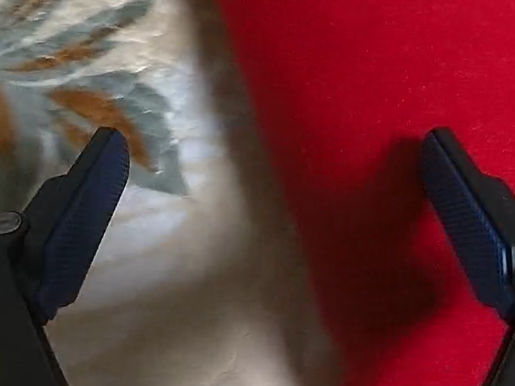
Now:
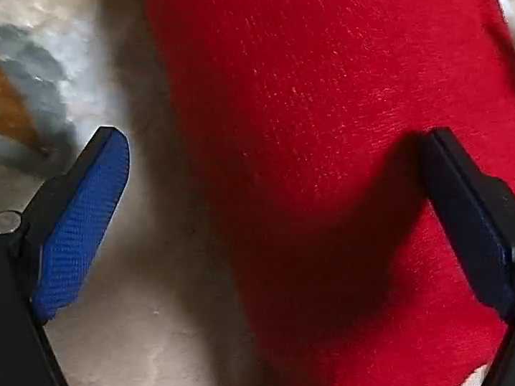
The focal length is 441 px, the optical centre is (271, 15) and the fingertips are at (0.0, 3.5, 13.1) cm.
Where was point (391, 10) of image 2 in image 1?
[436, 24]
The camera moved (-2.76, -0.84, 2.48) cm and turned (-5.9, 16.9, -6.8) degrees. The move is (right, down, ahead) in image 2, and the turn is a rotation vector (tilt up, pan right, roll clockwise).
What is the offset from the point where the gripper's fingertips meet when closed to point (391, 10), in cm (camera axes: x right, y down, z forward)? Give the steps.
Same point in image 1: (436, 24)
Lens distortion: small
With the camera's turn undone = (436, 24) rotated by (5.9, -16.9, 6.8) degrees = (300, -10)
Shift in x = 300 − 391 = -91 px
Pixels from centre = 300 − 271 = 29 px
Depth = (focal length × move right − pixels from centre × move ahead) / shift = (441 × (-2.76) − 29 × 2.48) / (-91) = (-1217.16 − 71.92) / (-91) = -1289.08 / (-91) = 14.2 cm
Right of the camera = (x − centre x) × depth / focal length = (391 − 271) × 14.2 / 441 = 3.9 cm
Down from the camera = (y − centre y) × depth / focal length = (10 − 15) × 14.2 / 441 = -0.2 cm
From the fingertips = (right, down, depth) − fingertips = (3.9, -0.2, 14.2) − (0.0, 3.5, 13.1) = (3.9, -3.7, 1.1) cm
Between the fingers? no
